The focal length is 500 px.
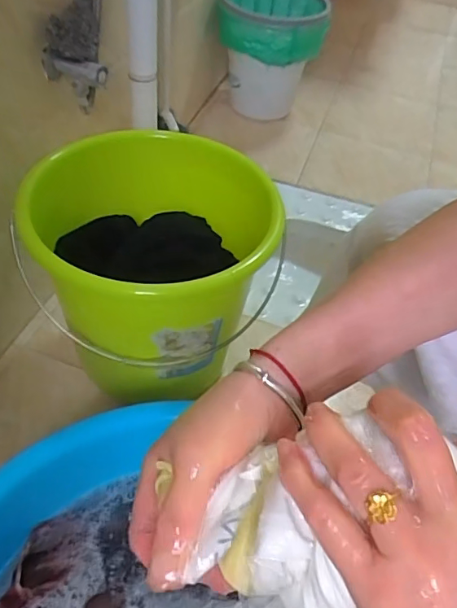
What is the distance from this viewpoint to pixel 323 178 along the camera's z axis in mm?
1185

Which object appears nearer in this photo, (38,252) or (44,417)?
(38,252)

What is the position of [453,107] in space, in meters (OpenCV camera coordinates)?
(0.680, -0.596, 1.494)

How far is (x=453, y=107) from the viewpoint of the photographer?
1486mm

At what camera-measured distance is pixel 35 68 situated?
0.658 m

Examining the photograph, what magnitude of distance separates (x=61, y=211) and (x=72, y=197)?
0.025 metres

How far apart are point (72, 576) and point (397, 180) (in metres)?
1.084

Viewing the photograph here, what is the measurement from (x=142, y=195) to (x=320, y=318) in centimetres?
47.6

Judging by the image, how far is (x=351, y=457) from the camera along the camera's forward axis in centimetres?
20.6

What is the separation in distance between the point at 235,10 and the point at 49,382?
0.895 m

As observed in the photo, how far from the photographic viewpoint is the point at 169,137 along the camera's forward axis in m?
0.701

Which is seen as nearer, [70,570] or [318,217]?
[70,570]

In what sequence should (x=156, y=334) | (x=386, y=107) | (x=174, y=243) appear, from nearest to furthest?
(x=156, y=334) → (x=174, y=243) → (x=386, y=107)

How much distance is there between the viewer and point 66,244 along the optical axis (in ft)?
2.184

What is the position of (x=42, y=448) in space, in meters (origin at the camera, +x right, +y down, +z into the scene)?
(-0.194, 0.151, 0.525)

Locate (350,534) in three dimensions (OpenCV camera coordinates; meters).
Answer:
(0.049, 0.093, 0.203)

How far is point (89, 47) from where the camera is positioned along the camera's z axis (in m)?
0.642

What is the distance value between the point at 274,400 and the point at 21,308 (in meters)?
0.618

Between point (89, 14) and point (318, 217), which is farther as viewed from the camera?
point (318, 217)

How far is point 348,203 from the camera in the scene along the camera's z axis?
3.695 ft

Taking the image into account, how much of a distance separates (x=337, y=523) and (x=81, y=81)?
0.659 m

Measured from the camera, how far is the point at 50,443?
52.8 cm

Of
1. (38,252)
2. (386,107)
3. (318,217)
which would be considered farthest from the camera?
(386,107)
